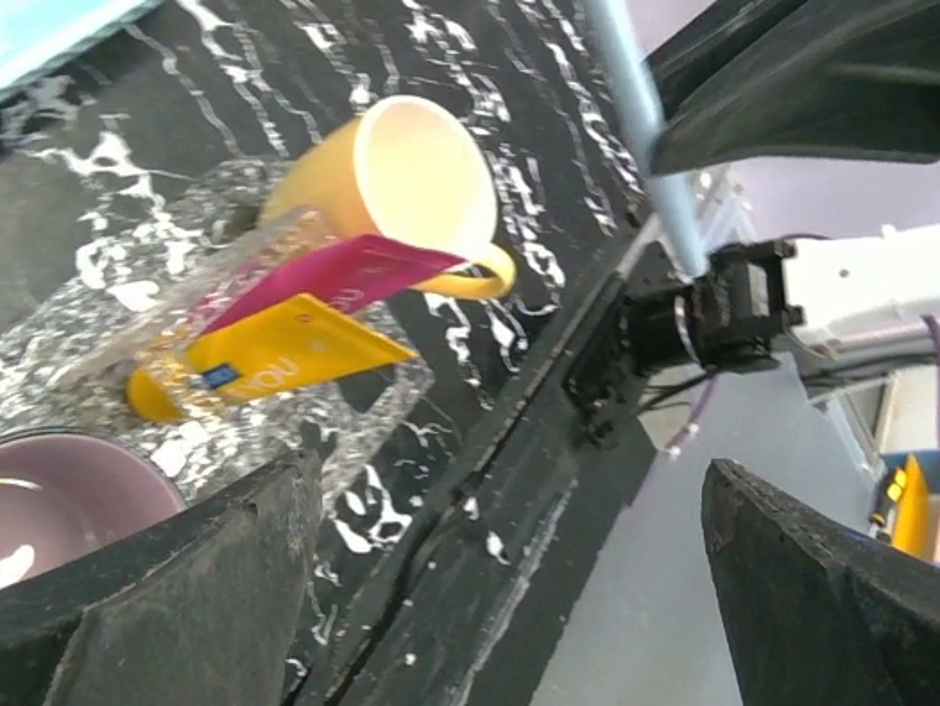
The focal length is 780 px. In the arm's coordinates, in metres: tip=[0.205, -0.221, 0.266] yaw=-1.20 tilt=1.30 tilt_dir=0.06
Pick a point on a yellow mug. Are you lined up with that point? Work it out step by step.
Yellow mug: at (393, 176)
Going straight down, the gripper lands at: (56, 529)
Error right in the image ≈ 0.085 m
Error up in the image ≈ 0.159 m
Image right, in the arm's axes = (cos(yaw), sin(yaw)) = (cos(-1.20), sin(-1.20)) = (0.362, -0.932)
Image up, in the arm's axes = (-sin(yaw), cos(yaw)) = (0.932, 0.362)
Move = error right × image right + error up × image up = 0.085 × (0.362, -0.932) + 0.159 × (0.932, 0.362) = (0.179, -0.022) m
Target = tip + move = (0.205, -0.221) + (0.179, -0.022) = (0.384, -0.243) m
Distance to move = √(0.179² + (-0.022)²) = 0.180 m
Lined up (within 0.02 m)? 0.180 ≥ 0.02, so no
